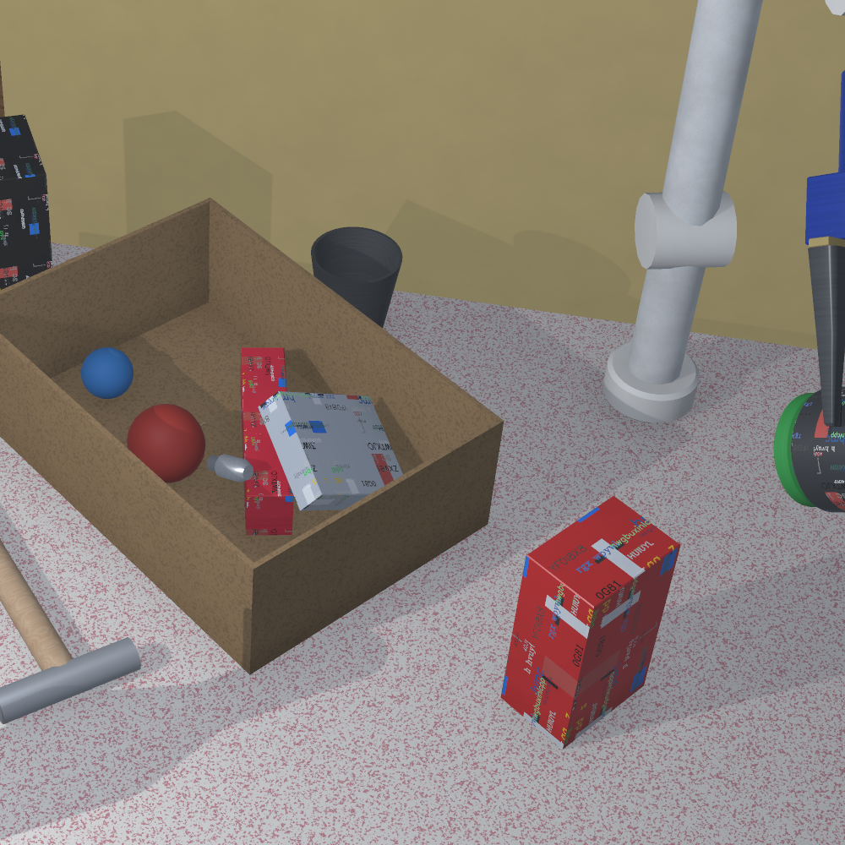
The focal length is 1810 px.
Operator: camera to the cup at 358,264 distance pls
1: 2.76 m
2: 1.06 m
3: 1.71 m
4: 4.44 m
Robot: 3
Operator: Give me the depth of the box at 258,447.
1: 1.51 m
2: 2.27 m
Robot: 1
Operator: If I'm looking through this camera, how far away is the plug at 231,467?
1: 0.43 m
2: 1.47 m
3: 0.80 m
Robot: 2
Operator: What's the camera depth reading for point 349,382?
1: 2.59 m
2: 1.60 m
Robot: 2
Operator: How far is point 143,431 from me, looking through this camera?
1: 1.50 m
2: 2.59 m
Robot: 1
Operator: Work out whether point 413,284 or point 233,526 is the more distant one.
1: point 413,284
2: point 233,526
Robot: 1
